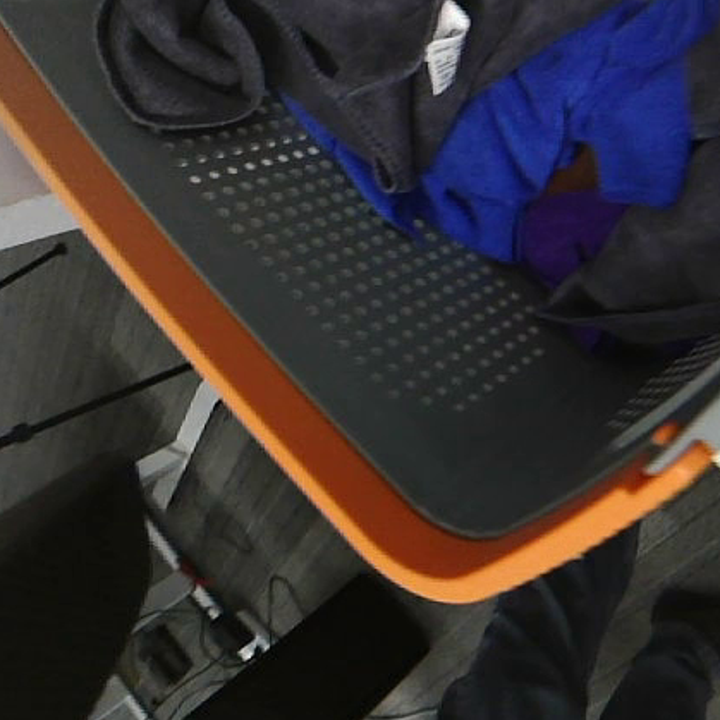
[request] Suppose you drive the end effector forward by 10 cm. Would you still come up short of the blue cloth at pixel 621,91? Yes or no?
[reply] Yes
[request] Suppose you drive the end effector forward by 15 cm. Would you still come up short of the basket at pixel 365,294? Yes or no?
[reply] Yes
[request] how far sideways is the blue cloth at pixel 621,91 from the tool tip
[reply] Right by 5.9 cm
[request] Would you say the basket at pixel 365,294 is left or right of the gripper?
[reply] Left
